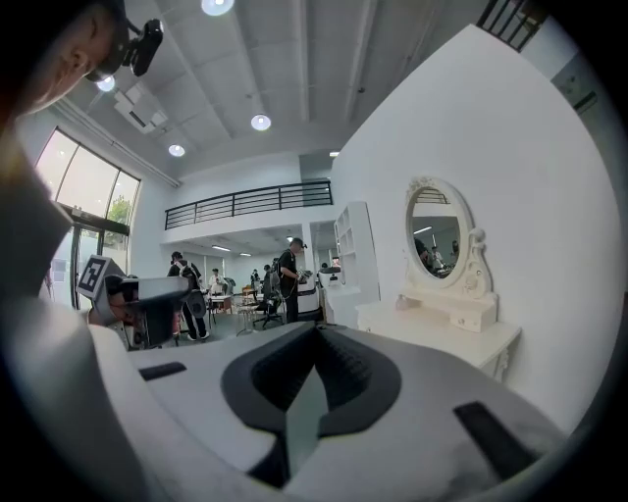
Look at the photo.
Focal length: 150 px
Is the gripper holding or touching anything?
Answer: No, the gripper doesn't appear to be holding or touching anything.
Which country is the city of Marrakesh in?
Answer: Morocco
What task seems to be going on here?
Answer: No clear task can be seen, though people are standing around a large room with a gripper in front of the camera.
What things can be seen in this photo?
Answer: Vanity table, oval mirror, people, chairs, shelves, railing, ceiling lights, windows
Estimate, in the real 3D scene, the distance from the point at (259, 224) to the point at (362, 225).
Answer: Roughly 3.04m.
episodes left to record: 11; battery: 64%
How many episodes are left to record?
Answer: There are 11 episodes left to record.
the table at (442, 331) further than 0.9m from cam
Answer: No.
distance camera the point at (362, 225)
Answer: Roughly 1.77m.
